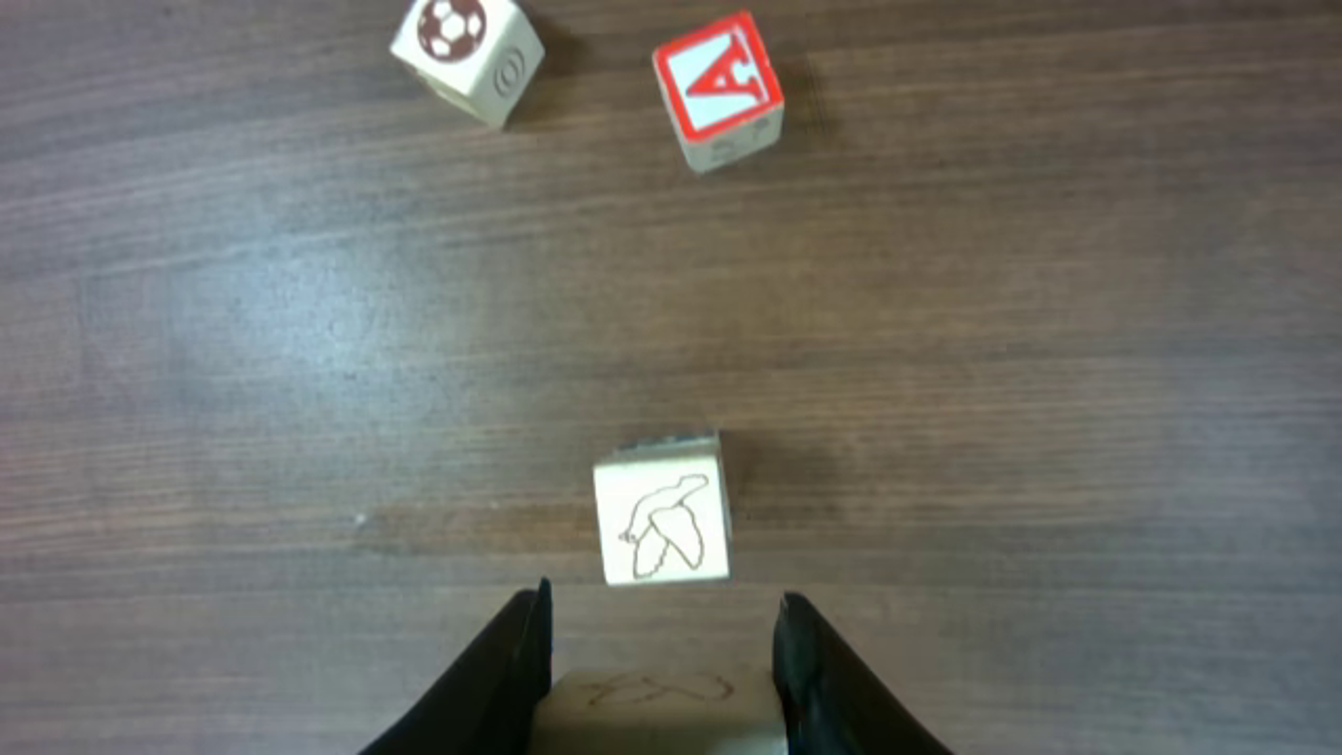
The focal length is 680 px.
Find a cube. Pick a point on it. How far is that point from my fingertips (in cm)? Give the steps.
Where the fingertips would meet: pixel (663, 625), depth: about 9.5 cm
Cube: pixel (716, 70), depth: about 19.1 cm
Forward = object depth - fingertip depth = 19.1 - 9.5 = 9.6 cm
Right of the fingertips: about 1.5 cm
Down from the fingertips: about -12.1 cm
Distance = sqrt(forward^2 + right^2 + down^2) = sqrt(9.6^2 + 1.5^2 + (-12.1)^2) = 15.5 cm
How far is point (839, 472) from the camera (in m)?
0.217
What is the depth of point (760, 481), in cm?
22.0
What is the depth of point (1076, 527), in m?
0.210
